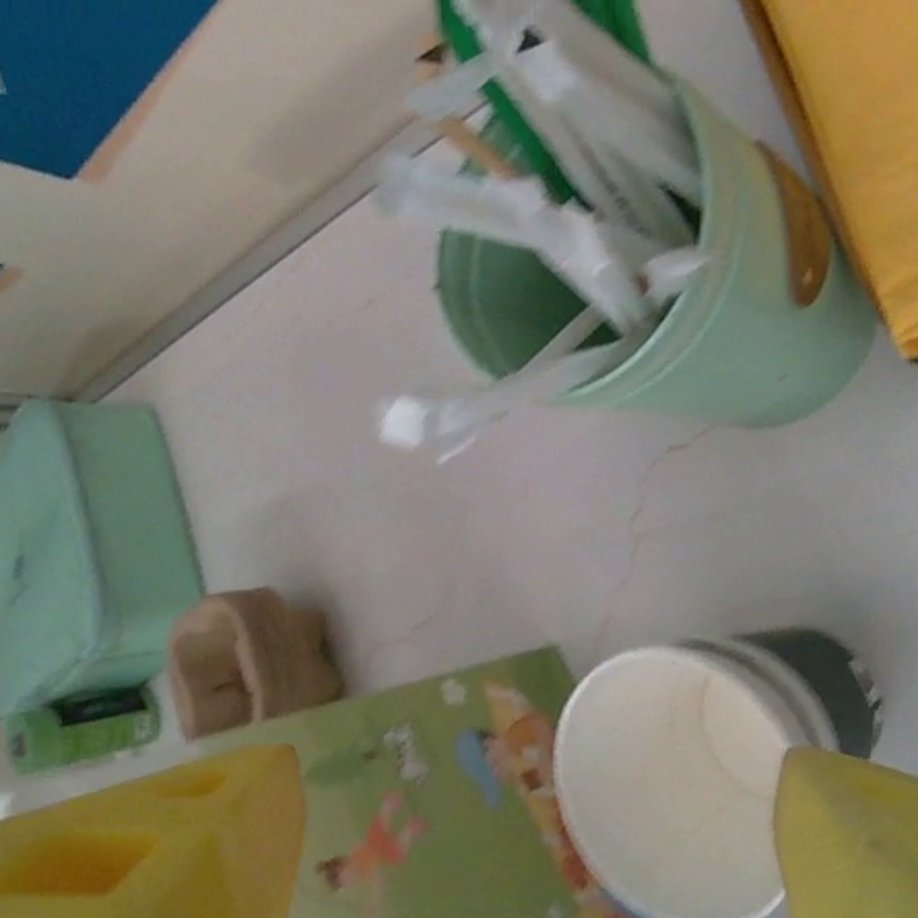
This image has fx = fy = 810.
To be level with the white cup at [667, 774], the gripper must still advance 16 centimetres.
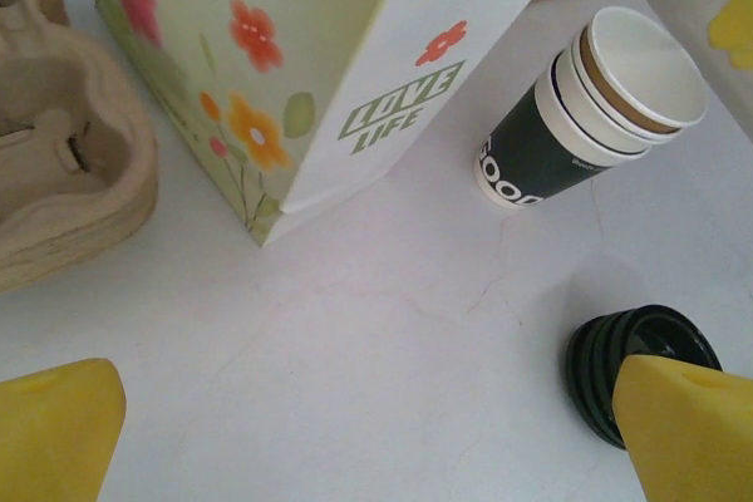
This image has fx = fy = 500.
To be level with the smooth paper bag at [333, 49], the gripper must still advance 10 centimetres.
